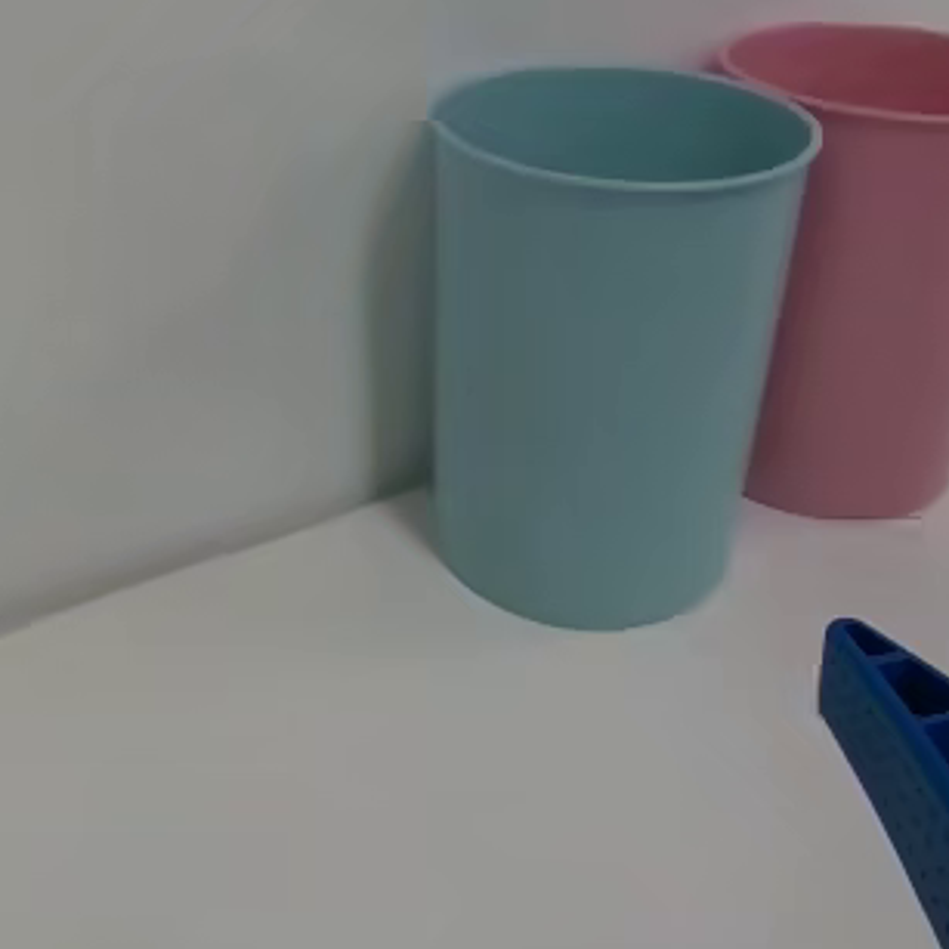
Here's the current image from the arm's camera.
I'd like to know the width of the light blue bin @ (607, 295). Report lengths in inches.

5.6 inches.

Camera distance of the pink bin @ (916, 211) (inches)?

21.6 inches.

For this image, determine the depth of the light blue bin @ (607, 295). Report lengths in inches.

18.8 inches.

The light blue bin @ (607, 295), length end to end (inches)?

10.4 inches.

